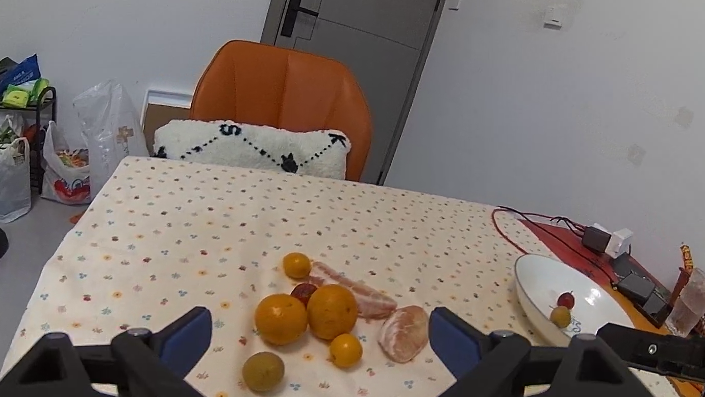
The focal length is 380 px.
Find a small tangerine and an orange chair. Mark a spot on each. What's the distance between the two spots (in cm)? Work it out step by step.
Small tangerine: pixel (347, 350), depth ≈ 26.3 cm
Orange chair: pixel (281, 95), depth ≈ 95.6 cm
Difference across the image ≈ 44.2 cm
Depth difference = 95.6 - 26.3 = 69.3 cm
Total distance = √(difference across the image² + depth difference²) = √(44.2² + 69.3²) = 82.2 cm
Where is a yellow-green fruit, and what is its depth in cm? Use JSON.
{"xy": [263, 371], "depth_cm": 22.5}
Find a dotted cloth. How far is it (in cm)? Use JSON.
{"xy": [204, 228], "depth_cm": 38.6}
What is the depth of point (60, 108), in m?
1.526
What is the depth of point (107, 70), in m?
1.519
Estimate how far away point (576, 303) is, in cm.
43.4
